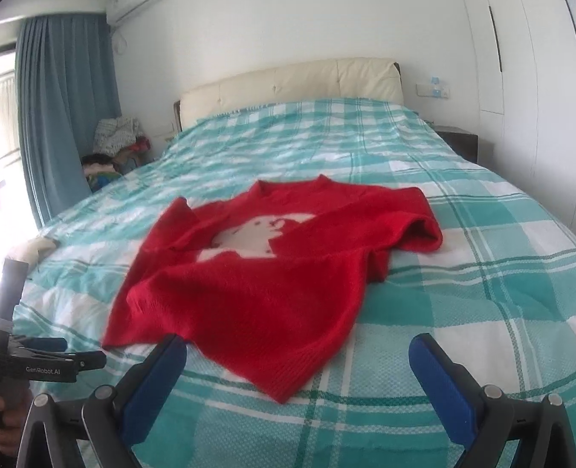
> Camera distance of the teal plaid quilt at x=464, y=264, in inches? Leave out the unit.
10.1
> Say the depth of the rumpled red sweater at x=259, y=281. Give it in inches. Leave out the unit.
9.6
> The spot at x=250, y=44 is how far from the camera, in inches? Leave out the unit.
63.9
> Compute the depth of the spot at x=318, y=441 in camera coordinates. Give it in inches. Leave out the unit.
5.0
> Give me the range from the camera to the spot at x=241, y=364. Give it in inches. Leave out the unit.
7.4
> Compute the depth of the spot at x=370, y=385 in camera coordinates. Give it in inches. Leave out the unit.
6.2
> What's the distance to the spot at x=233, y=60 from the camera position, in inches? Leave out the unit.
67.3
